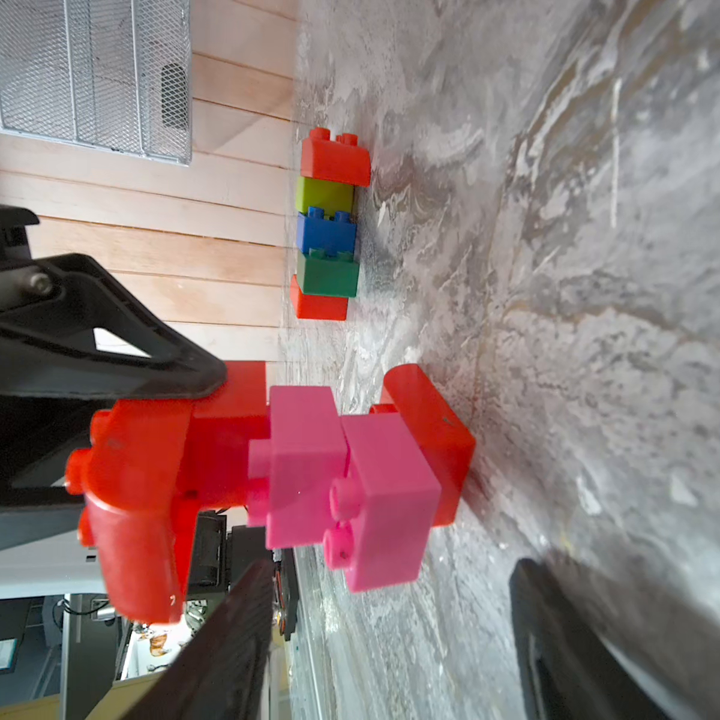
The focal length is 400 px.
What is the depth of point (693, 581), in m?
0.063
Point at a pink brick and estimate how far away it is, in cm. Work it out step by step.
Position in the image: (383, 501)
Endpoints: (330, 496), (434, 511)
Size in the image = sqrt((434 - 330)**2 + (511 - 496)**2) = 105 px
Actual size ~ 2.6 cm
Distance = focal length * actual size / size in the image = 400 * 2.6 / 105 = 9.9 cm
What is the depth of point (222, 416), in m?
0.110
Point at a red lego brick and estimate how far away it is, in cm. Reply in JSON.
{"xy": [335, 161], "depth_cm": 21.8}
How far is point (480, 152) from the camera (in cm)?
12.1
